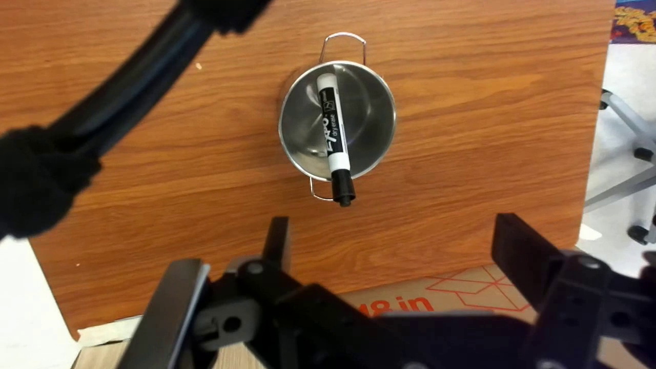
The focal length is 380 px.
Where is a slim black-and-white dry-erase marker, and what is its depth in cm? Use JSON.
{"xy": [326, 81], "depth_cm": 33.4}
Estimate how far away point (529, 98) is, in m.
0.40
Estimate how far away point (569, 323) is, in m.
0.08
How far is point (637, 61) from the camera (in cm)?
121.7
